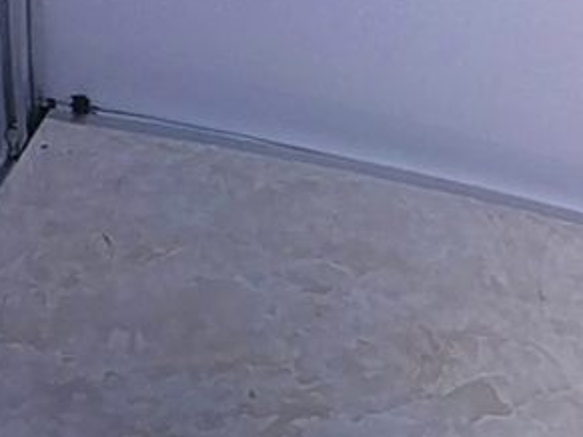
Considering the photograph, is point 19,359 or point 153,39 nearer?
point 19,359

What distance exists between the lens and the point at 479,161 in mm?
565

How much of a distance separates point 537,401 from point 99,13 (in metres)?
0.416

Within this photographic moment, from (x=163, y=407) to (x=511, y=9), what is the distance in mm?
355

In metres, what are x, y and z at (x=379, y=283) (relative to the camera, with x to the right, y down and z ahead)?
(0.057, 0.042, 0.456)

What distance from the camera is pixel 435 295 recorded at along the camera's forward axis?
45.7 centimetres

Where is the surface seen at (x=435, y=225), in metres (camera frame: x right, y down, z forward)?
(0.105, 0.004, 0.510)

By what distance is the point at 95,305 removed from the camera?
406mm

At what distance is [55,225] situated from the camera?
0.448m

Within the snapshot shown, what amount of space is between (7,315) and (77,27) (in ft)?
0.802

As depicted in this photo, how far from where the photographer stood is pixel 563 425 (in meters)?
0.394

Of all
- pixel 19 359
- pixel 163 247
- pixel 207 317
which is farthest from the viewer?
pixel 163 247

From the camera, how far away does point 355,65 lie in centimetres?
52.5

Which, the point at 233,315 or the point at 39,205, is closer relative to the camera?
the point at 233,315

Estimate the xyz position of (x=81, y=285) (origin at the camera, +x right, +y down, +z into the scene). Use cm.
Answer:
(-12.7, 3.8, 41.6)

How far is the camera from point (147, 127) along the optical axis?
0.551 meters

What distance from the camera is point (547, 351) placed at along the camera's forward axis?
437 mm

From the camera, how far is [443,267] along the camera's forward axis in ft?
1.564

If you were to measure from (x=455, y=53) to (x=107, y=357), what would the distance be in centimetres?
32.4

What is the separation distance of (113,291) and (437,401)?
0.668 feet

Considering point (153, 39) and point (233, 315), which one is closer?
point (233, 315)

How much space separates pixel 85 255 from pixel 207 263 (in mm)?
78

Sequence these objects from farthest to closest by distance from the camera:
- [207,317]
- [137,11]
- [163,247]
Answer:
1. [137,11]
2. [163,247]
3. [207,317]
